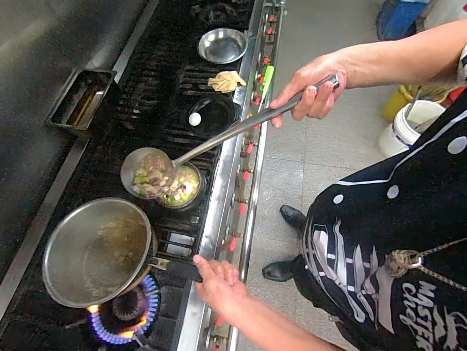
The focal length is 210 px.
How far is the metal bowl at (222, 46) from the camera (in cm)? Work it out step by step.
Endpoints: (197, 46), (247, 46)
Physical size ≈ 21.2 cm
Size in pixels = 247 − 197 = 50 px
Distance = focal length × physical size / size in pixels = 210 × 21.2 / 50 = 89.0 cm
